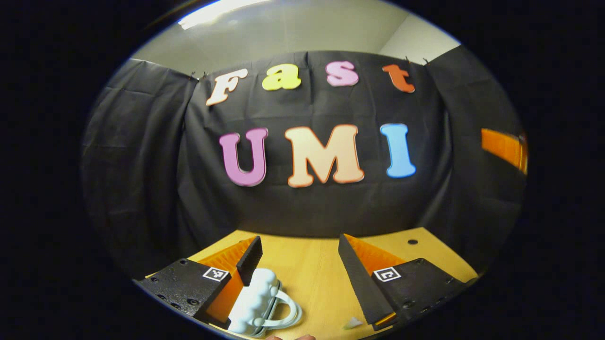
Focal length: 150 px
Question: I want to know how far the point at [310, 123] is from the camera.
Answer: about 63.4 centimeters

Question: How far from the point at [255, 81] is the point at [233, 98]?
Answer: about 16.7 centimeters

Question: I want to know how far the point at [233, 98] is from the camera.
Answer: about 68.2 centimeters

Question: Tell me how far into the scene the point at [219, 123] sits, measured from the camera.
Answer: about 70.5 centimeters

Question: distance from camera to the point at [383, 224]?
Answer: about 63.7 centimeters

